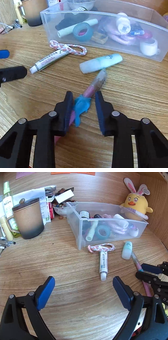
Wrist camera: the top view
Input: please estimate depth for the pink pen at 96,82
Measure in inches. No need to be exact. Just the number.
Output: 5
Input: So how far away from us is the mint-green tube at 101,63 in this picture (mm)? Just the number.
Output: 153
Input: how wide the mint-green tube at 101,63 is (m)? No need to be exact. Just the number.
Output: 0.02
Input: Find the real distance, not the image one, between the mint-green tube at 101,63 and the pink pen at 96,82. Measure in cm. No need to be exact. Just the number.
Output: 3
